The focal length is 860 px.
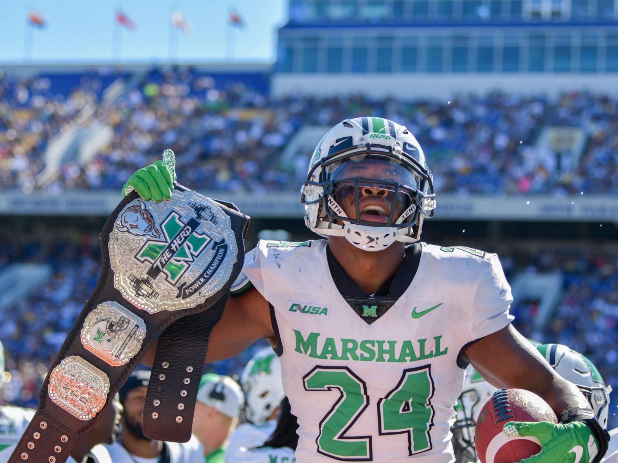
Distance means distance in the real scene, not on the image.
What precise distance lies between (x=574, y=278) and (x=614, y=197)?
6.33ft

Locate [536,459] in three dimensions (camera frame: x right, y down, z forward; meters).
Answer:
(0.61, 0.61, 2.30)

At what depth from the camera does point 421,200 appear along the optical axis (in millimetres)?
2894

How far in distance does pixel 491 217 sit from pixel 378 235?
1691 cm

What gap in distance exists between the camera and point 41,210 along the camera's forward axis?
69.6 ft

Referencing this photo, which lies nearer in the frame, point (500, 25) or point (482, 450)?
point (482, 450)

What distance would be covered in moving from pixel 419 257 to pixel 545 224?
18.4 m

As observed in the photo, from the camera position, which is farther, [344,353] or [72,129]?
[72,129]

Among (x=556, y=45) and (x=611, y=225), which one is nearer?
(x=611, y=225)

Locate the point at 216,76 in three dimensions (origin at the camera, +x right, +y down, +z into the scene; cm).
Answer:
(-295, -493, 2724)

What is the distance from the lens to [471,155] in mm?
20264

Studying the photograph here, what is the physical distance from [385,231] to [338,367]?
1.52ft

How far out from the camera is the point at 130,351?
2725 millimetres

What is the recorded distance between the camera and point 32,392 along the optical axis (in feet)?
49.6

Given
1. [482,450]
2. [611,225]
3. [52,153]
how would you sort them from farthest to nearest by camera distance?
[52,153]
[611,225]
[482,450]

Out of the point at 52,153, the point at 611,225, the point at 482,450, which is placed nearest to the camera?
the point at 482,450

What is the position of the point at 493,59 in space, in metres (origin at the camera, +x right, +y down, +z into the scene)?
(5.49, -5.12, 25.48)

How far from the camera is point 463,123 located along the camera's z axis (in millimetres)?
22045

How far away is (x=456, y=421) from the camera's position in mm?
4031

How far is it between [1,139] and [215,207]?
22.4 metres

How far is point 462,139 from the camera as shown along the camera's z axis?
21186mm

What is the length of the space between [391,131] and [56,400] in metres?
1.42

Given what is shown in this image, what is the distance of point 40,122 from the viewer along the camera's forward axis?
2464cm
